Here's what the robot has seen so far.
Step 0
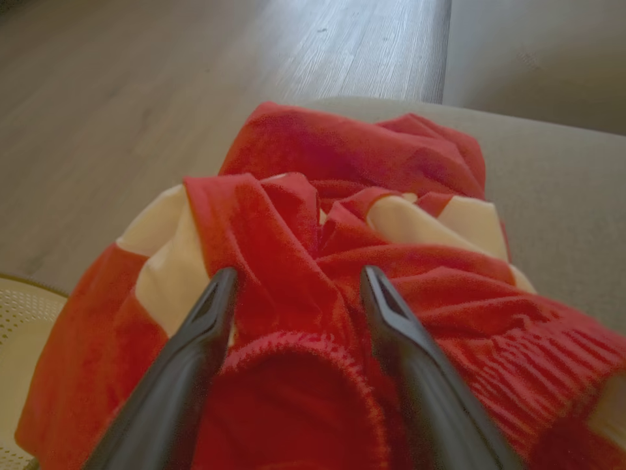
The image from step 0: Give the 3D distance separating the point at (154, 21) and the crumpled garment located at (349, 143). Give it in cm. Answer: 147.1 cm
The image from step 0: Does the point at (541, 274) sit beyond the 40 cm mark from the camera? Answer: No
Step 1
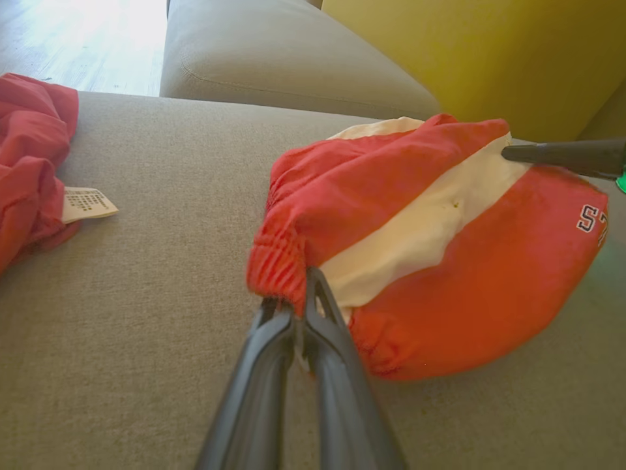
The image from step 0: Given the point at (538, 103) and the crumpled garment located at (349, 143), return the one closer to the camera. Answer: The crumpled garment located at (349, 143)
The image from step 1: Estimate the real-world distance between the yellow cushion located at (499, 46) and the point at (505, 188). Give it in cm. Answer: 56.2 cm
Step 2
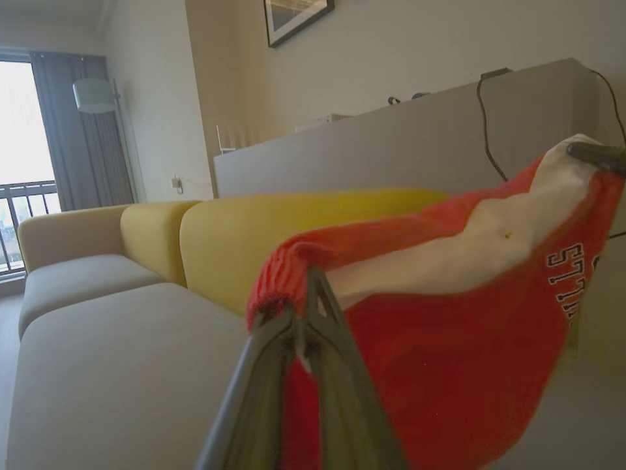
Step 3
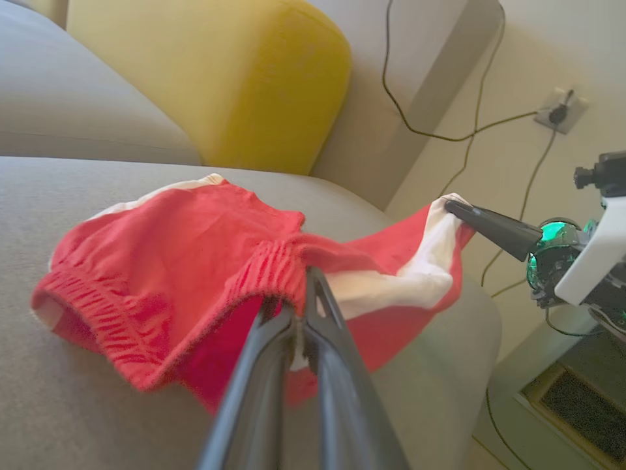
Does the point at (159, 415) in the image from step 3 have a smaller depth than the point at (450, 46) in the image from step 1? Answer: Yes
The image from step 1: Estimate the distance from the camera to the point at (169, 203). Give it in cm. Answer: 19.9 cm
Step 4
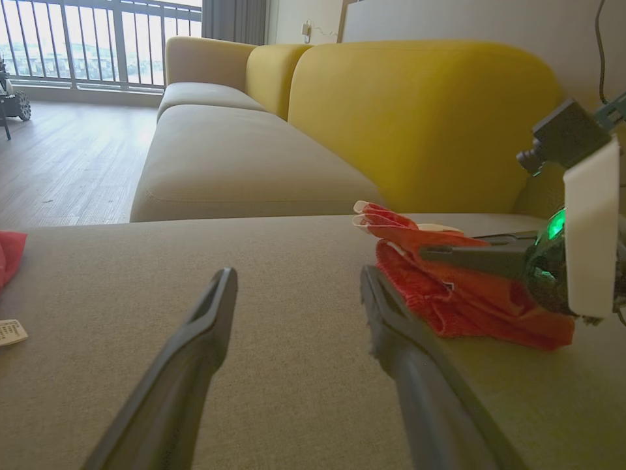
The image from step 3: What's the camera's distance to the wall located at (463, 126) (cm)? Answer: 91.5 cm
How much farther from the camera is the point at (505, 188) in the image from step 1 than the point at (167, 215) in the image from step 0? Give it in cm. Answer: 11.0 cm
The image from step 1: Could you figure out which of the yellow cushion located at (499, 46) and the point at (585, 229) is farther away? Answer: The yellow cushion located at (499, 46)
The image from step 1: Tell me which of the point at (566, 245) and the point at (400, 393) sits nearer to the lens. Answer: The point at (400, 393)
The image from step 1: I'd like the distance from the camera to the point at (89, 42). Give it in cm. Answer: 132.6 cm
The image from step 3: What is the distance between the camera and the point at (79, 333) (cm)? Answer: 17.2 cm
